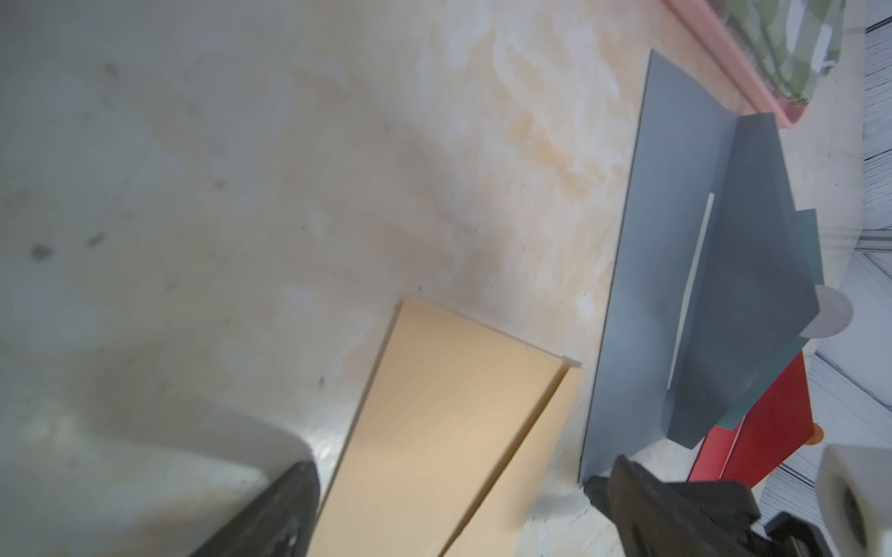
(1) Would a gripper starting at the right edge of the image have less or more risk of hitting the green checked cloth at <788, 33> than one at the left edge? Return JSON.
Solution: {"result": "more"}
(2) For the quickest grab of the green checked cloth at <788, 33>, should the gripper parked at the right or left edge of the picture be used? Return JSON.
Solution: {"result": "right"}
